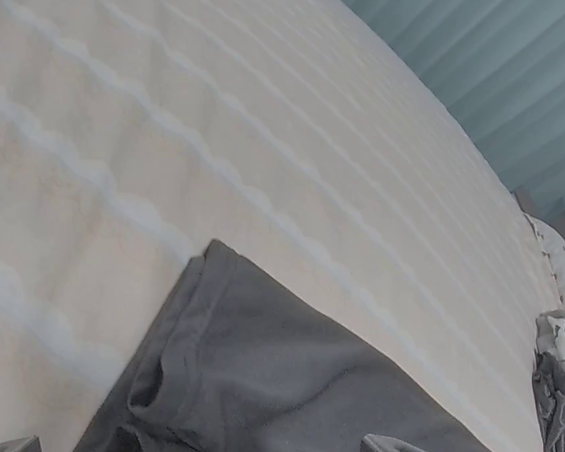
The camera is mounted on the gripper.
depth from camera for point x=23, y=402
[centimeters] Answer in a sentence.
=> Along the camera's viewing axis, point x=23, y=402 is 9.4 cm out.
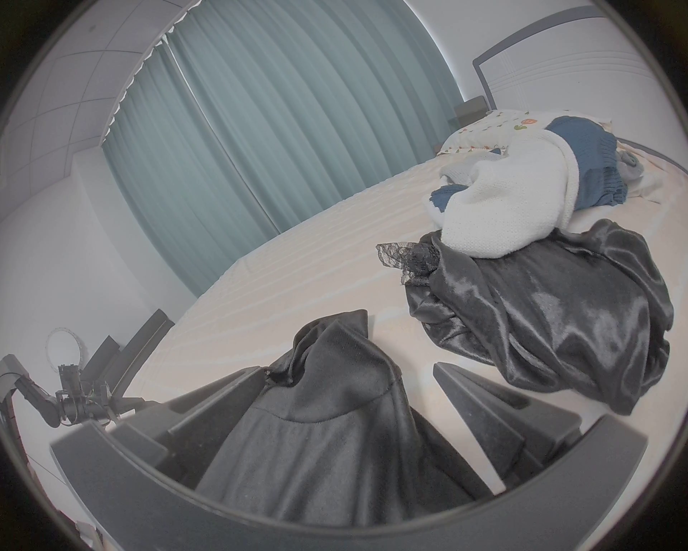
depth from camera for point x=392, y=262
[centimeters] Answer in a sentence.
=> Along the camera's viewing axis, point x=392, y=262 is 16.0 cm out.
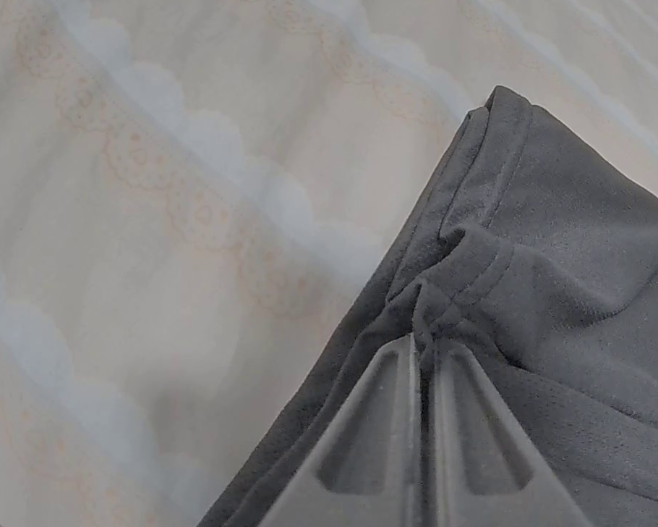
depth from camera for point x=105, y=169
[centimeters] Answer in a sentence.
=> Along the camera's viewing axis, point x=105, y=169 is 10.7 cm out.
